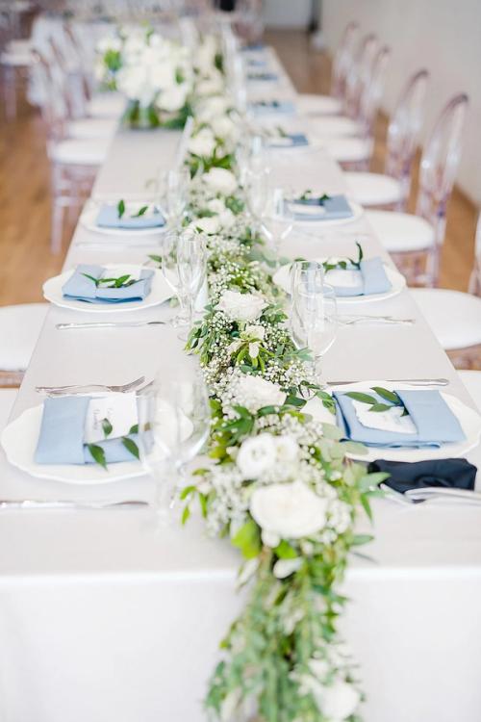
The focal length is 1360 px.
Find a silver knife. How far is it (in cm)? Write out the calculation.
Location: (400, 381)
Endpoints: (326, 382), (449, 381)
Apparent size = √((449 - 326)² + (382 - 381)²) = 123 px
Physical size ≈ 21.3 cm
Depth = focal length × physical size / apparent size = 1360 × 21.3 / 123 = 235.5 cm
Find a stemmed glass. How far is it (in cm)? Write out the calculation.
Location: (172, 431)
Endpoints: (159, 522), (182, 370)
Apparent size = √((182 - 159)² + (522 - 370)²) = 154 px
Physical size ≈ 22.0 cm
Depth = focal length × physical size / apparent size = 1360 × 22.0 / 154 = 194.3 cm
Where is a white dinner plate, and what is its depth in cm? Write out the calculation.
Location: (348, 299)
Endpoints: (272, 279), (402, 289)
Apparent size = √((402 - 272)² + (289 - 279)²) = 130 px
Physical size ≈ 26.2 cm
Depth = focal length × physical size / apparent size = 1360 × 26.2 / 130 = 274.1 cm
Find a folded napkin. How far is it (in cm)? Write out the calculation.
Location: (419, 416)
Endpoints: (337, 418), (460, 425)
Apparent size = √((460 - 337)² + (425 - 418)²) = 123 px
Physical size ≈ 19.6 cm
Depth = focal length × physical size / apparent size = 1360 × 19.6 / 123 = 216.7 cm
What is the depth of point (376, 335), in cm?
254.2
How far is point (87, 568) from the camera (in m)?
1.910
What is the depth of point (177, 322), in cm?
259.7
